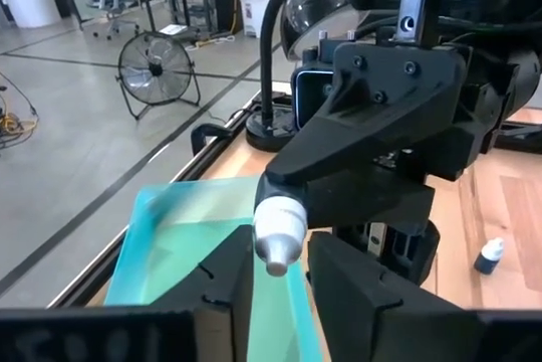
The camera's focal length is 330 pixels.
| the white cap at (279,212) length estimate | 1.0 inches. |
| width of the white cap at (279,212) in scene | 0.6 inches. |
